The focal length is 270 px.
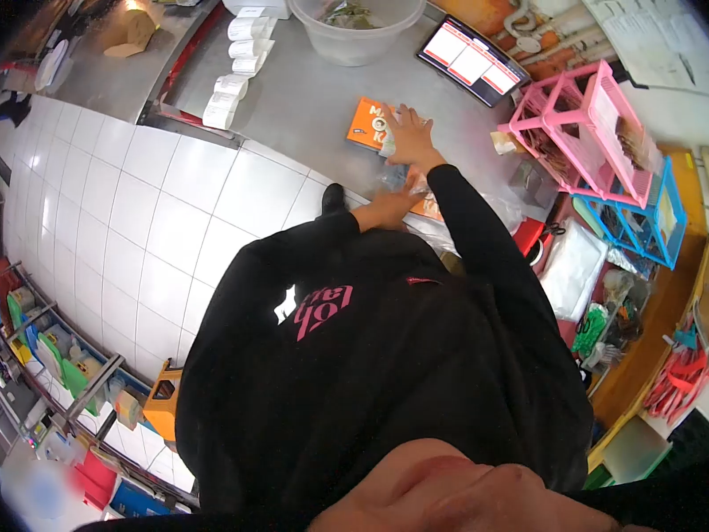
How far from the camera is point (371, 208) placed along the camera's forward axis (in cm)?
47.2

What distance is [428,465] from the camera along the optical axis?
95mm

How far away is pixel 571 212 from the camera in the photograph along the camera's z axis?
25.57 inches

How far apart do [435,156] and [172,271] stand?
1624mm

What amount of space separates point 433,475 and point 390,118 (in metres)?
0.587

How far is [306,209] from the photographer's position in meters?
1.416

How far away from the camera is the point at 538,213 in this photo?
65.5cm

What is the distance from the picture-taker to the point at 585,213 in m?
0.626

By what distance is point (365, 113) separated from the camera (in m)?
0.536

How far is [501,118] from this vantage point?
23.49 inches

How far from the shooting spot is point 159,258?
4.623ft

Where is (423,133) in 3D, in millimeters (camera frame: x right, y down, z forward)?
(134, -262, 478)

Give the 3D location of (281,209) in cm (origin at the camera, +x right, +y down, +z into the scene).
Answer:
(-39.1, -30.5, 141.1)

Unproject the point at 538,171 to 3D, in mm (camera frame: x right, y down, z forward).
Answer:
(549, -288, 646)
